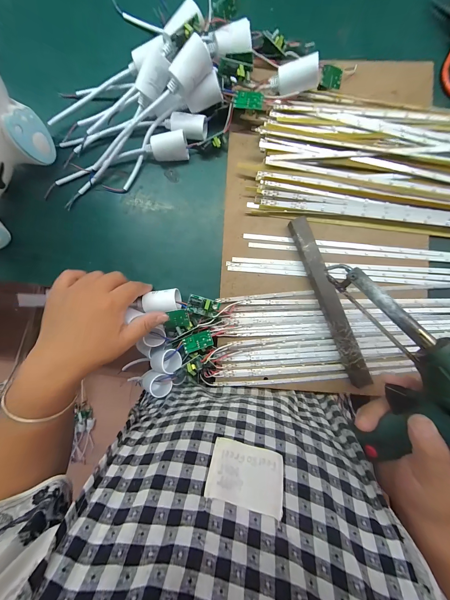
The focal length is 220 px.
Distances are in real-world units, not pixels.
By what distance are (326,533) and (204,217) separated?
322 millimetres

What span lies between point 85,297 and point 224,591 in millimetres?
243

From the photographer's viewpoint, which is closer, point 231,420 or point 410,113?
point 231,420

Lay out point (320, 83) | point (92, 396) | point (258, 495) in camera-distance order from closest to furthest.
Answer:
point (258, 495)
point (320, 83)
point (92, 396)

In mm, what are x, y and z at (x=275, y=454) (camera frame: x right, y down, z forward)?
(42, 128, 190)

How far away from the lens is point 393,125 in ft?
0.830

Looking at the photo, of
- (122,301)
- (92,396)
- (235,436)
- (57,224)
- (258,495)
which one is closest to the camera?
(258,495)

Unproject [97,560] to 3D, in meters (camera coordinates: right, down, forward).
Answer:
(-0.075, 0.152, 0.135)

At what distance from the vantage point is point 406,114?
0.834ft

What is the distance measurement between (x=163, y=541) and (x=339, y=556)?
0.114 meters

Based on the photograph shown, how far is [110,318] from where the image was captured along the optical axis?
0.224 meters

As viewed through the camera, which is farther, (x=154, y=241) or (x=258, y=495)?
(x=154, y=241)

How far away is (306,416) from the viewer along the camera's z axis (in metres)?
0.253

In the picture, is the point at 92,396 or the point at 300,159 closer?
the point at 300,159

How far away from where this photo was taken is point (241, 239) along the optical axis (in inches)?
11.40

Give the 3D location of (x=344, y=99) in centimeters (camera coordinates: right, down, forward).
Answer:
(14.7, -24.9, 26.5)

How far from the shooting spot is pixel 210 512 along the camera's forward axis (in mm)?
159

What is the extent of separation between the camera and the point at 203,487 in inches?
6.70

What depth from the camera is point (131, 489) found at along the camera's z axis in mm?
167

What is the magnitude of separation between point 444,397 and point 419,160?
253 mm

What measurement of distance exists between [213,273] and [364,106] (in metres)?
0.272

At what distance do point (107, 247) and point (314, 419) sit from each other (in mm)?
337

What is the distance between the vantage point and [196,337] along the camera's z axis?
27.6 centimetres
